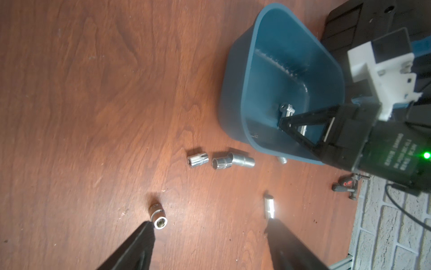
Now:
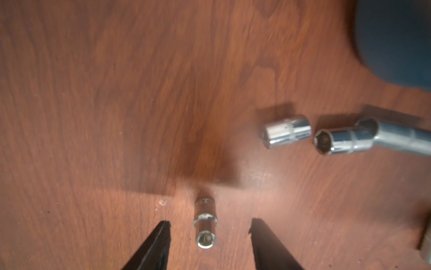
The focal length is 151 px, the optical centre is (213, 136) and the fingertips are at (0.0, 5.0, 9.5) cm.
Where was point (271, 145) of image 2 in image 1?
[192, 166]
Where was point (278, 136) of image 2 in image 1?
[195, 161]
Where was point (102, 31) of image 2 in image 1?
[103, 107]
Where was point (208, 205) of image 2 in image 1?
[158, 206]
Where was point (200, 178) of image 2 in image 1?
[153, 190]
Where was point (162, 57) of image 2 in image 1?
[137, 123]
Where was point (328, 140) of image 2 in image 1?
[216, 163]
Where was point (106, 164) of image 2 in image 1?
[85, 187]
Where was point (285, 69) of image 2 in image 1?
[196, 132]
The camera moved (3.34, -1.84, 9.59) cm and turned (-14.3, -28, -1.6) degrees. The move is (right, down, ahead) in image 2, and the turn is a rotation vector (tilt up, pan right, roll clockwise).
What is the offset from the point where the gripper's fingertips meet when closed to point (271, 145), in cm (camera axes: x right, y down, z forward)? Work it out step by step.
In image 1: (192, 166)
Lens distortion: small, but non-square pixels can throw off triangulation
Depth: about 9.2 cm
Right of the camera = (x - centre x) * depth / focal length = (271 - 213) * 9.2 / 151 = 3.5 cm
Down from the camera = (y - centre y) * depth / focal length = (145 - 136) * 9.2 / 151 = 0.5 cm
From the fingertips = (right, down, depth) - fingertips = (3.5, 0.5, 9.2) - (0.0, 5.0, 9.5) = (3.5, -4.5, -0.3) cm
Is that point where the fingertips would close? no
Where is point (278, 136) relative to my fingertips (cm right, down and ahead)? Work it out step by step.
In image 1: (195, 161)
Lens distortion: small, but non-square pixels can throw off triangulation
Depth: about 9.0 cm
Right of the camera = (x - centre x) * depth / focal length = (278 - 213) * 9.0 / 151 = 3.9 cm
Down from the camera = (y - centre y) * depth / focal length = (136 - 136) * 9.0 / 151 = 0.0 cm
From the fingertips = (right, down, depth) - fingertips = (3.9, 0.0, 9.0) - (0.0, 5.0, 9.5) = (3.9, -5.0, -0.5) cm
Is that point where the fingertips would close? no
